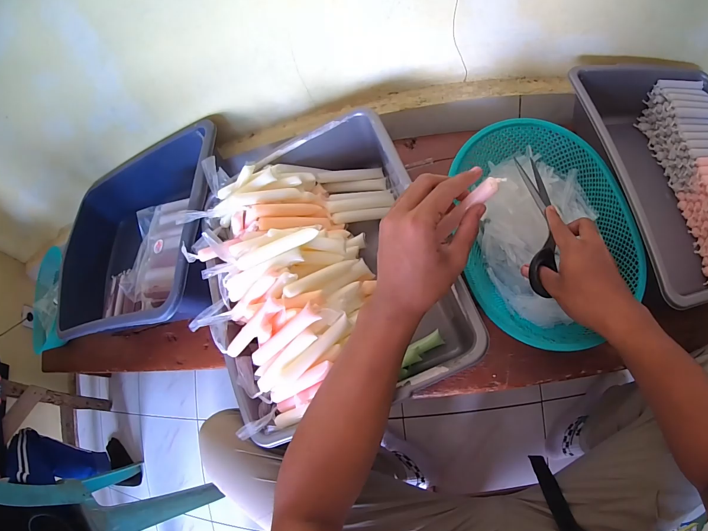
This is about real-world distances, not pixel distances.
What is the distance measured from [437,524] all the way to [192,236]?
52.9cm

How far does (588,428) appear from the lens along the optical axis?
477 mm

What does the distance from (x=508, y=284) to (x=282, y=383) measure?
310 mm

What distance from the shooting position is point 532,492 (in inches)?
15.61

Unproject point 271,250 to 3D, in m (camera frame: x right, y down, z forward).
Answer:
(-0.101, -0.019, 0.436)

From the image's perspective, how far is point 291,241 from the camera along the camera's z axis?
43.5 cm

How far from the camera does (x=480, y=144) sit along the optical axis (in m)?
0.45

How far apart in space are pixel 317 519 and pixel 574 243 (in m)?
0.38

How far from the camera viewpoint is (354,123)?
19.75 inches

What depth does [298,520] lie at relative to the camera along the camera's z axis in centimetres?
28.1

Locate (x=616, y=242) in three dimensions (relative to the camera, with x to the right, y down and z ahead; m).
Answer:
(0.336, -0.038, 0.383)

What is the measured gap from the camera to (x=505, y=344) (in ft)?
1.45

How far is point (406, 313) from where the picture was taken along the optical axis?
1.044 feet

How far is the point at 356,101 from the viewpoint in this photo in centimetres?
60.2

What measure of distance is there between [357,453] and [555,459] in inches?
19.51

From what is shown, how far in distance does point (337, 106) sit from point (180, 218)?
0.32 m

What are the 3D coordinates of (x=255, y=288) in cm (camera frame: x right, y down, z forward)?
(-11.9, 2.5, 42.7)
